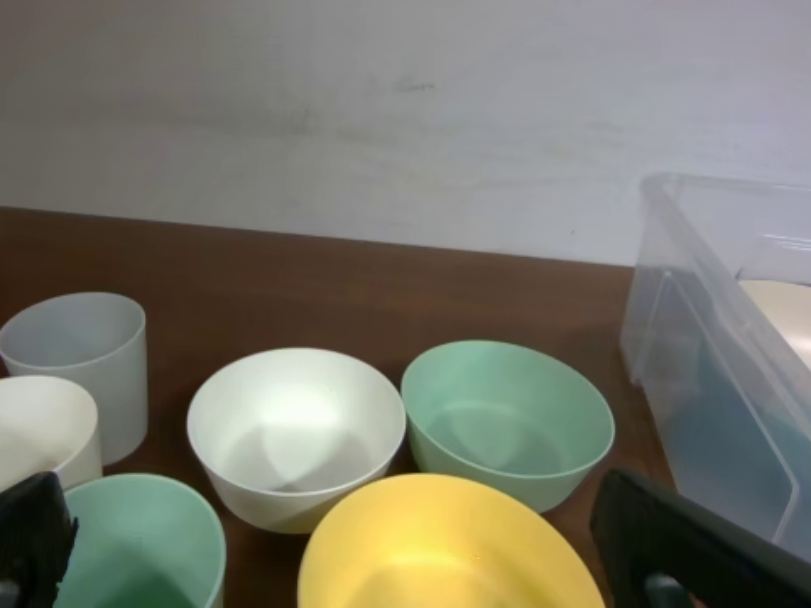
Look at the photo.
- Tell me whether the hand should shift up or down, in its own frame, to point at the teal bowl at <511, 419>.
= down
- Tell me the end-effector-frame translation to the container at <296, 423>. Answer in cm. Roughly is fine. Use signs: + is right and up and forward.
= [-3, -15, 21]
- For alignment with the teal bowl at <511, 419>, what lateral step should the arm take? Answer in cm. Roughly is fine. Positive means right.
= 12
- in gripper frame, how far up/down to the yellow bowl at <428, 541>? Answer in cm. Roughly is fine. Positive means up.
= -15
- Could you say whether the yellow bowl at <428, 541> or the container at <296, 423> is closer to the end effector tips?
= yellow bowl
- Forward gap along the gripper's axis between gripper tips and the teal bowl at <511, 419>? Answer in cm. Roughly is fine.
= 22
